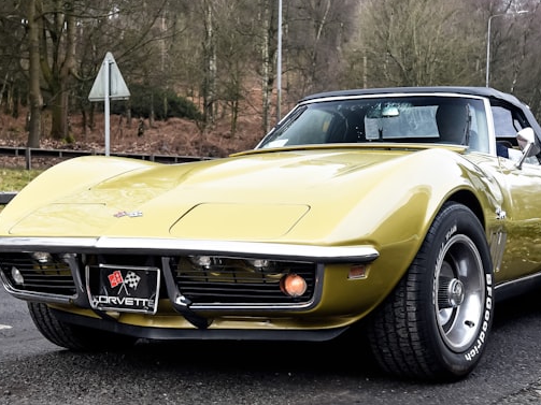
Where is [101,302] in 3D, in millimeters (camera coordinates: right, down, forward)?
(-679, 402, 3649)

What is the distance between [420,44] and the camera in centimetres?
4480

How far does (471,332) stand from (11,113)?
4154cm

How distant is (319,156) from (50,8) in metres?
21.5

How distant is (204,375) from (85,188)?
3.62 ft

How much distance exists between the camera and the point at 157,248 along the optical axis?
3.46m

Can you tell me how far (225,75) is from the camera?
140 feet

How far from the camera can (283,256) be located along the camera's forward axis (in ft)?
11.0

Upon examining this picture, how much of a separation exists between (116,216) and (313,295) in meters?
0.92

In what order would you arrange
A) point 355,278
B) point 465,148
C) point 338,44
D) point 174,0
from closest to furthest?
point 355,278, point 465,148, point 174,0, point 338,44

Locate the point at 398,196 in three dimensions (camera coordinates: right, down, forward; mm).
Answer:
(510, -24, 3694)

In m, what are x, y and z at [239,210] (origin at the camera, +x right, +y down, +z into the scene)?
(-0.12, 0.03, 3.66)

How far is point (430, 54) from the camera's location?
44.8m

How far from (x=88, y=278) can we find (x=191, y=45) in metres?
38.4

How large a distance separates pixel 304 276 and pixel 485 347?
1.48 m

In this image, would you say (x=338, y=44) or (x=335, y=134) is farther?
(x=338, y=44)

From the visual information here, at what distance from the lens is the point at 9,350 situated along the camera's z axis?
4535mm

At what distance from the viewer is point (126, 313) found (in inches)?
144

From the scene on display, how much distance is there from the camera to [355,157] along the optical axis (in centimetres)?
436

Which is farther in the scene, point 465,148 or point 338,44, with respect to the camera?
point 338,44

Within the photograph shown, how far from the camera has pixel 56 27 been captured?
87.5ft

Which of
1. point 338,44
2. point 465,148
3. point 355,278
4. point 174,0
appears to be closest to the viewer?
point 355,278

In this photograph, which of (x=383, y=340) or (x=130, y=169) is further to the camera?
(x=130, y=169)
